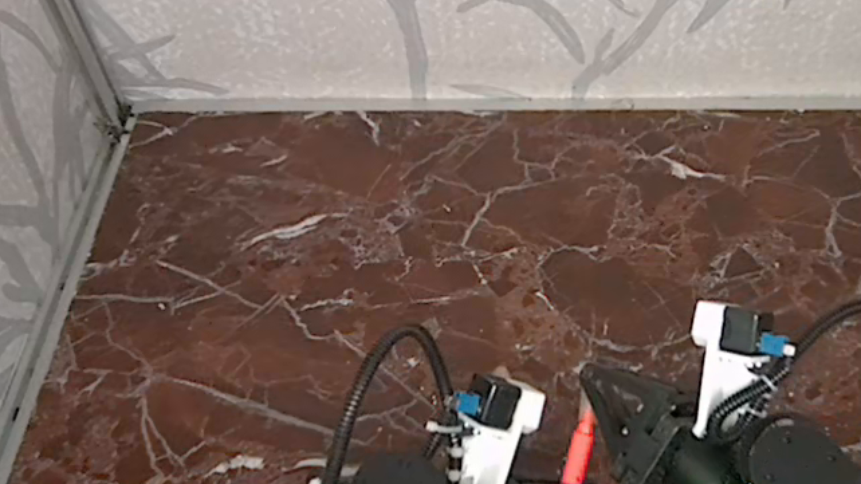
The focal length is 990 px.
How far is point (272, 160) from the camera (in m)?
1.191
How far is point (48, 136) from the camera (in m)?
1.149
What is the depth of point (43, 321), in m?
1.096
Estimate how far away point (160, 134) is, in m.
1.220
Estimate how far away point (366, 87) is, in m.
1.263
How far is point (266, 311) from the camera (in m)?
1.053
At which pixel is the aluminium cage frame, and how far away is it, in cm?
(105, 89), 122.6 cm
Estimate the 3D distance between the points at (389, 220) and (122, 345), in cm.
30.8
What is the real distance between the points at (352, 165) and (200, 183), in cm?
17.8
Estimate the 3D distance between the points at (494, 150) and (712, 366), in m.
0.582
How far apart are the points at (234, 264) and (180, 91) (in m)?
0.299
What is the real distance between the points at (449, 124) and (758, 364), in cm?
64.4
